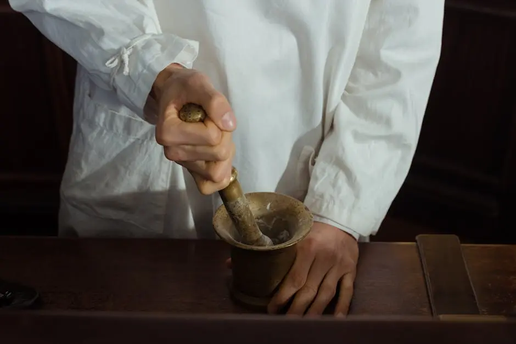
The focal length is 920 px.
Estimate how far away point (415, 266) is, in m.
0.99
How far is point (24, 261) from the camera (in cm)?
99.7
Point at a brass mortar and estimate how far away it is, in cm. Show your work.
Pixel: (263, 259)
Endpoints: (242, 304), (281, 194)
Apparent size = sqrt((281 - 242)**2 + (304 - 194)**2) = 117 px
True size ~ 11.5 cm
Distance from the camera = focal length * true size / apparent size = 920 * 11.5 / 117 = 90.4 cm
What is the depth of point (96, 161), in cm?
105.2
